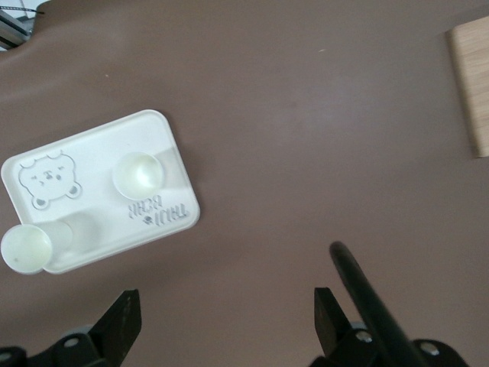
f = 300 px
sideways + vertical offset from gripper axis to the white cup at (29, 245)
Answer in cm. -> left by 31.8, down by 6.5
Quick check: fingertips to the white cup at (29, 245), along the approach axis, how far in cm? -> 28.1
